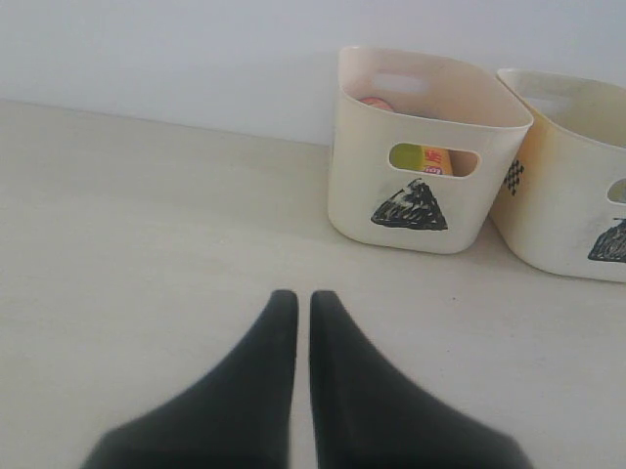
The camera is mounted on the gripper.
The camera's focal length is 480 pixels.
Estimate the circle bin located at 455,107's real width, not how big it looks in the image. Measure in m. 0.156
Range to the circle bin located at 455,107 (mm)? 602
